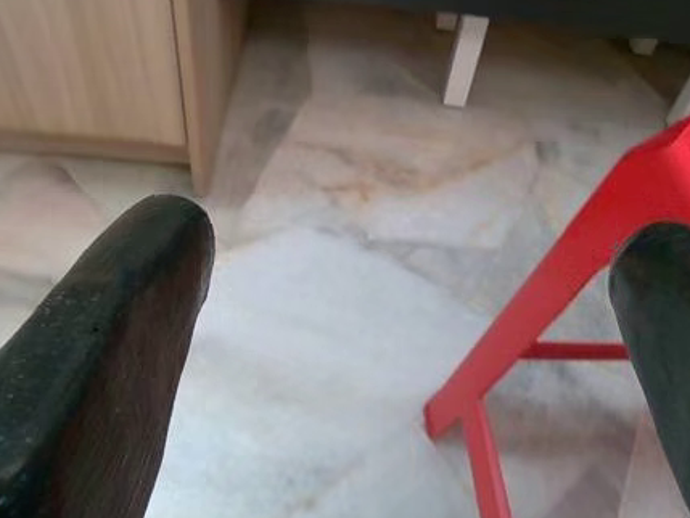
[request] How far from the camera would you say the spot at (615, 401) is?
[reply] 75.3 centimetres.
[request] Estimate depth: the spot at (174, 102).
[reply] 76.5 centimetres.
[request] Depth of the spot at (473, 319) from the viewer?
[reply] 80.2 centimetres.
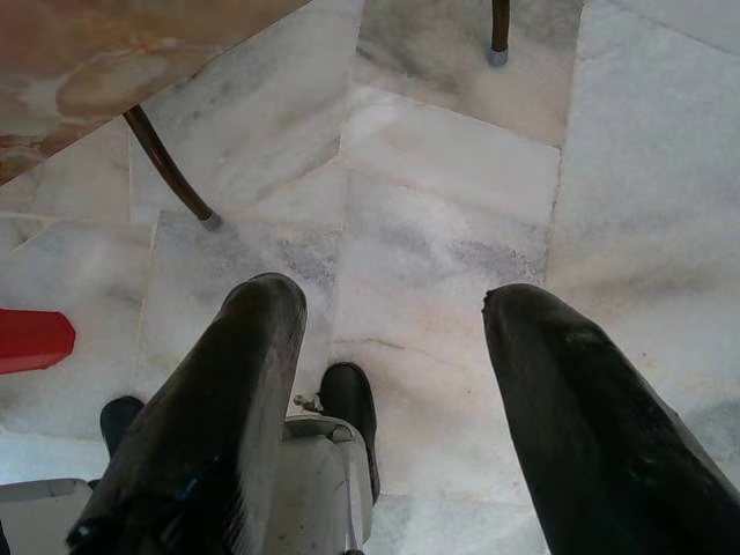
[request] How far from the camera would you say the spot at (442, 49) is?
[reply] 66.4 centimetres.
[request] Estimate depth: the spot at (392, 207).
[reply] 65.9 centimetres.
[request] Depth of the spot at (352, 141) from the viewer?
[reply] 66.4 centimetres.
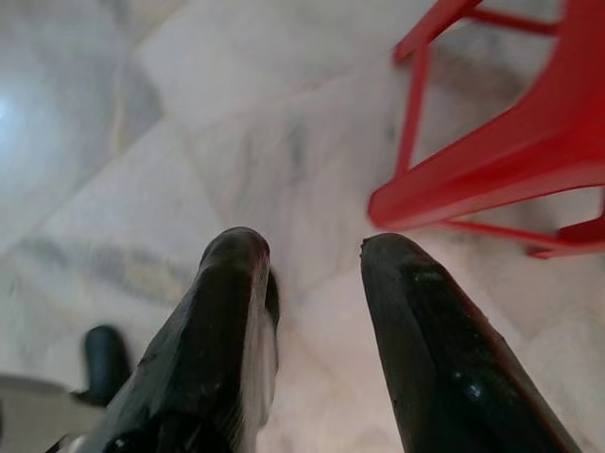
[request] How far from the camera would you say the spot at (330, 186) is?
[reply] 65.5 centimetres.
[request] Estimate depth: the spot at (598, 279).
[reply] 68.4 centimetres.
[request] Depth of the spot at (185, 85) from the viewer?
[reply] 64.5 centimetres.
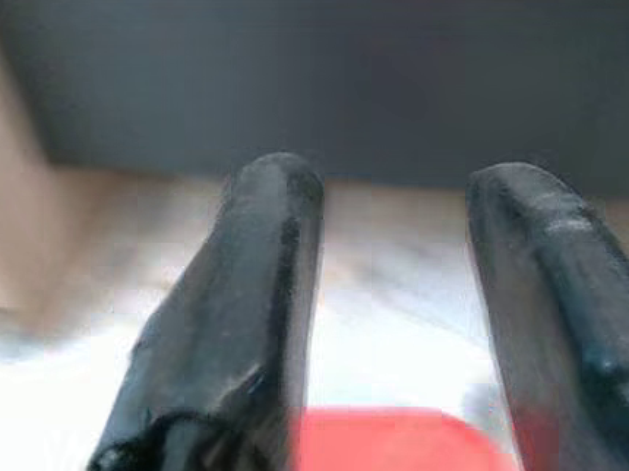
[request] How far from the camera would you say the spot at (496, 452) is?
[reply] 35.2 centimetres.
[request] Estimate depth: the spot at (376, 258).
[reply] 102.7 centimetres.
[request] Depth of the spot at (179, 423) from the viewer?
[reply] 6.9 centimetres.
